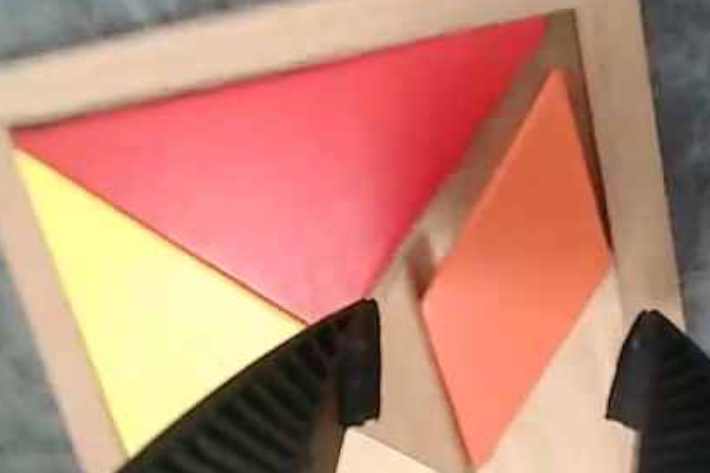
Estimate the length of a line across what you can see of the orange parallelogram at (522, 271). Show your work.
Real size ≈ 2.6 cm
Edges: (459, 234), (584, 307)
Size in pixels = √((584 − 459)² + (307 − 234)²) = 145 px
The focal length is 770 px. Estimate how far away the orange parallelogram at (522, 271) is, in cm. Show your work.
Depth = focal length × real size / size in pixels = 770 × 2.6 / 145 = 13.8 cm
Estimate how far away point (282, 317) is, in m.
0.144
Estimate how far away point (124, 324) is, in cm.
14.8
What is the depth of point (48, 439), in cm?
16.6
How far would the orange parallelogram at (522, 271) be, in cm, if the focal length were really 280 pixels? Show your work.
Depth = focal length × real size / size in pixels = 280 × 2.6 / 145 = 5.0 cm
